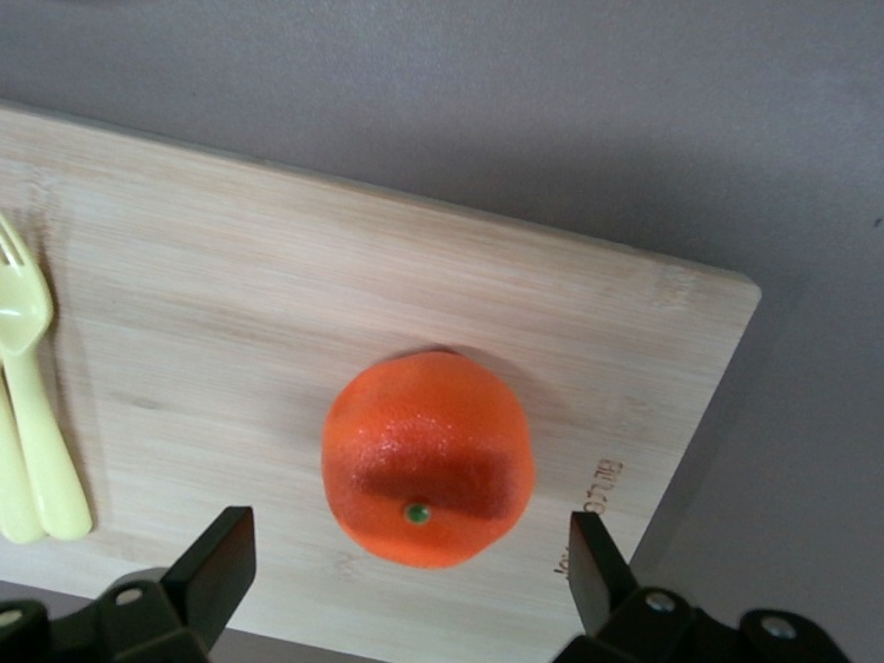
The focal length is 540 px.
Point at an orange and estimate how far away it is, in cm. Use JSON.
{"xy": [428, 459], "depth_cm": 16.3}
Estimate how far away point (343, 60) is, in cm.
17.8
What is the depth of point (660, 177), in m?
0.187
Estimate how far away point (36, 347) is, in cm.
21.3
